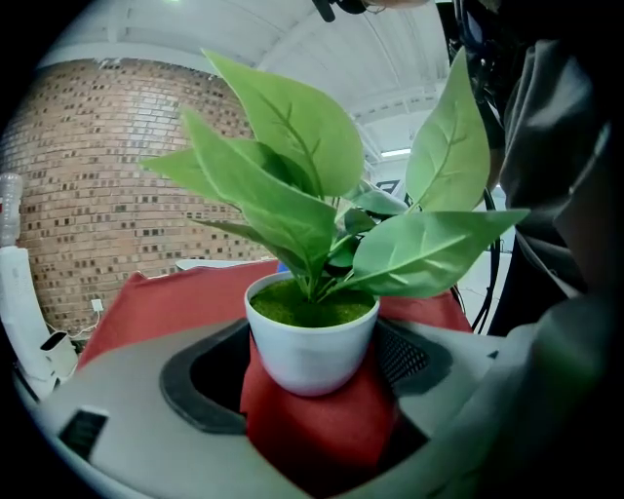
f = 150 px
Straight-line distance, point (x=208, y=209) to point (x=189, y=209), in m?
=> 0.18 m
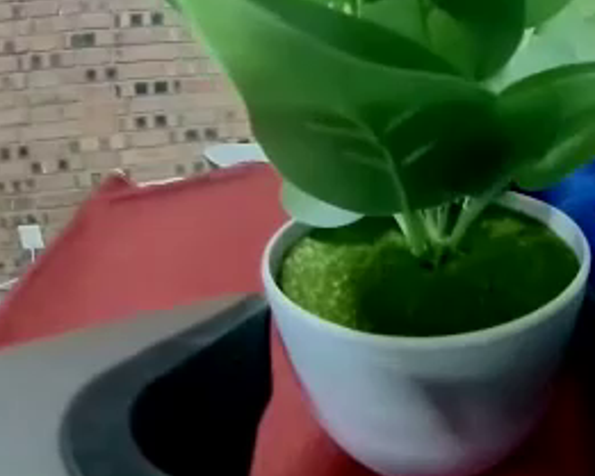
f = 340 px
Straight-line distance, point (x=131, y=30) to point (x=172, y=67), in m?
=> 0.23 m
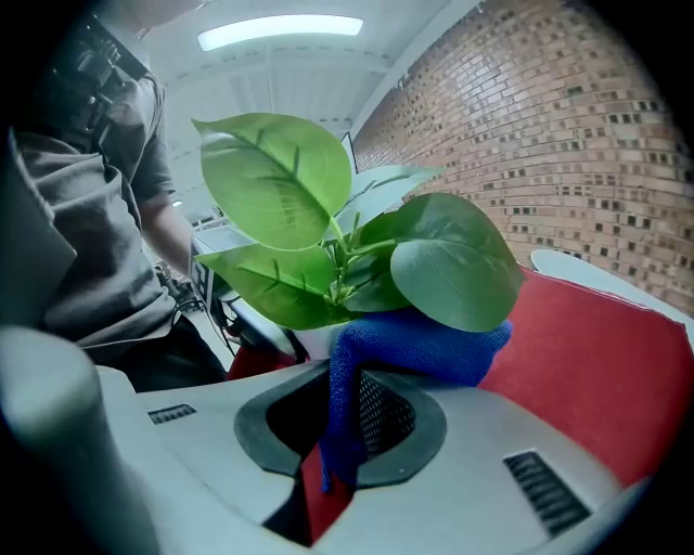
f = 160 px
Straight-line distance, point (x=385, y=145) to point (x=435, y=165), in m?
=> 1.10 m
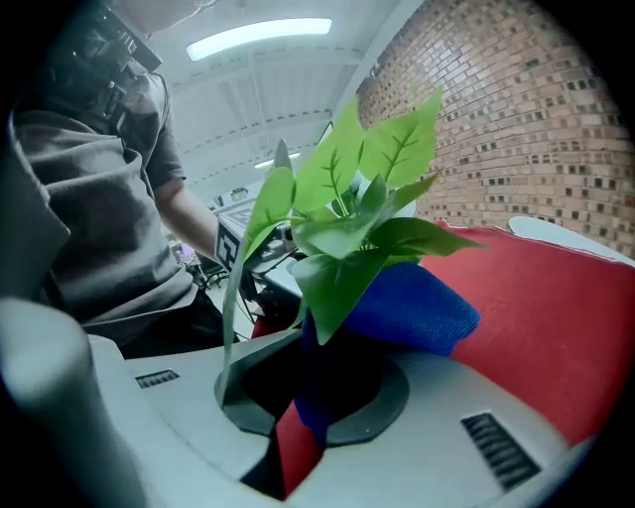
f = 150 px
Straight-line distance, point (x=426, y=197) to point (x=433, y=191), in m?
=> 0.13 m
